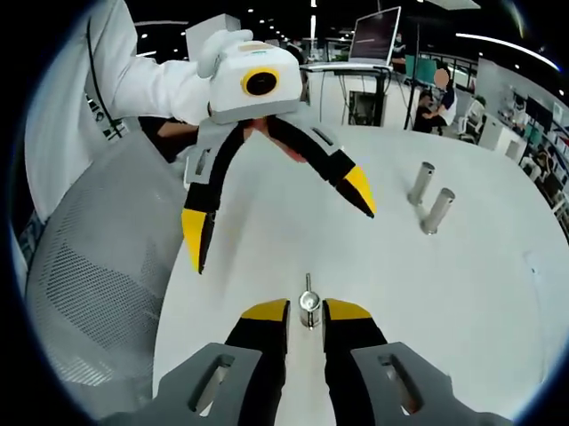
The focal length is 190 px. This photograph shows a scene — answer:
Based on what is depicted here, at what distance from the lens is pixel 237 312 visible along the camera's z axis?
0.524ft

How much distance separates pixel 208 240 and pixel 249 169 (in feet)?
0.71

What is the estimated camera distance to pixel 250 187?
289mm

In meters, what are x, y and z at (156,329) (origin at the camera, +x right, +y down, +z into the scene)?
(-0.197, 0.159, 0.173)

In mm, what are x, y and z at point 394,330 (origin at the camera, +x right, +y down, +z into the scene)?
(91, 105, 133)

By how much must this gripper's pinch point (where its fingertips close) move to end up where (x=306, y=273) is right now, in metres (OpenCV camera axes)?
(0.007, -0.004, 0.059)

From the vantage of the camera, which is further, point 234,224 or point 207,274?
point 234,224

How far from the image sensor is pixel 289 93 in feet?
0.41

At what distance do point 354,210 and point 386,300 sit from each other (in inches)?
4.86

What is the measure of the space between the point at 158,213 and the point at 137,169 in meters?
0.07

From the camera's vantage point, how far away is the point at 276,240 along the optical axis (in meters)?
0.22

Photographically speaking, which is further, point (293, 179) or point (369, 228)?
point (293, 179)

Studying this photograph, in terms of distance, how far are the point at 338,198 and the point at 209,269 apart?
191 millimetres

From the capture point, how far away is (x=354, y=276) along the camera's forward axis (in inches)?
7.01

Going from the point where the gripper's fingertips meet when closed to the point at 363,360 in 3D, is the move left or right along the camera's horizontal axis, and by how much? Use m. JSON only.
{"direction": "right", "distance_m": 0.019}

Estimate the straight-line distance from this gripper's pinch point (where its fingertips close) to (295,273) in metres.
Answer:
0.06

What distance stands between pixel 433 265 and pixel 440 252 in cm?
2.5

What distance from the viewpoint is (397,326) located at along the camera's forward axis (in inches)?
5.34

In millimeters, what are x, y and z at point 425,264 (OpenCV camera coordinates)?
(148, 55, 174)

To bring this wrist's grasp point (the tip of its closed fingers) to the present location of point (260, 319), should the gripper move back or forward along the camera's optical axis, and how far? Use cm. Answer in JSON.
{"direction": "back", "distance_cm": 4.3}

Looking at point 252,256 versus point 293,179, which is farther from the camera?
point 293,179

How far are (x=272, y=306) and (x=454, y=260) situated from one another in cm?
22.5

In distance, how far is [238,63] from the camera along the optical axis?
9.0 cm

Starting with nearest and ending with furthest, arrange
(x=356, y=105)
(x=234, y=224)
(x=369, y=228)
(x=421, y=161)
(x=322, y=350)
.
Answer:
(x=322, y=350) → (x=369, y=228) → (x=234, y=224) → (x=421, y=161) → (x=356, y=105)

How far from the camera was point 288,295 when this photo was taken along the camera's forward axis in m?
0.17

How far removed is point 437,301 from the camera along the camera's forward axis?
0.14 meters

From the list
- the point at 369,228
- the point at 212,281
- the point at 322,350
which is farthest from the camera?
the point at 369,228
